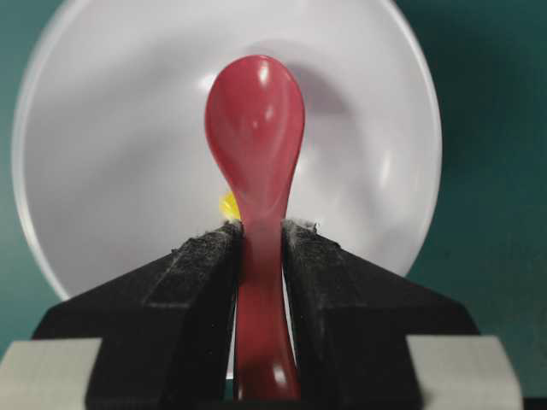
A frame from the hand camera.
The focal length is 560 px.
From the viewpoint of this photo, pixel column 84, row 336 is 8.1 cm away.
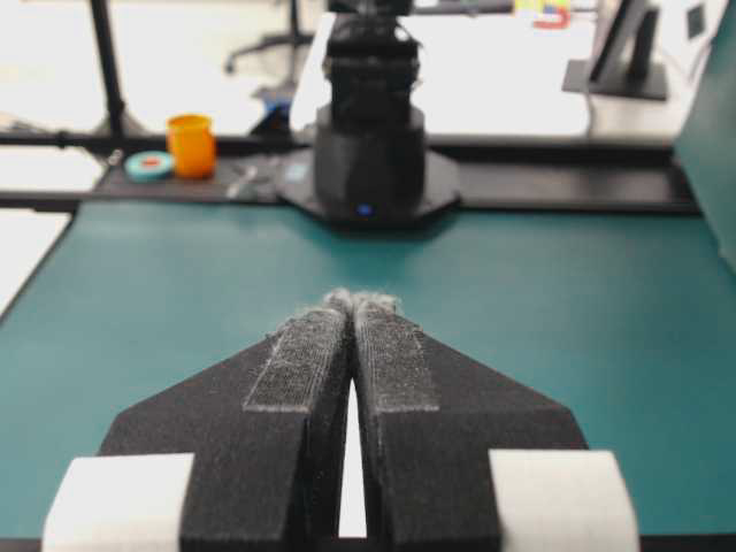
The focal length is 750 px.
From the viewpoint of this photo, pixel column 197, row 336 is 61.6 cm away.
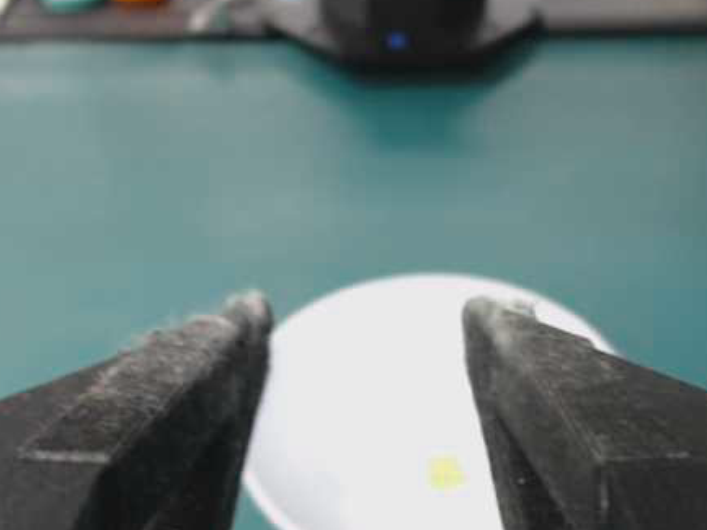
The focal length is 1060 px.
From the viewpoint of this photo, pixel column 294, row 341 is 43.3 cm away.
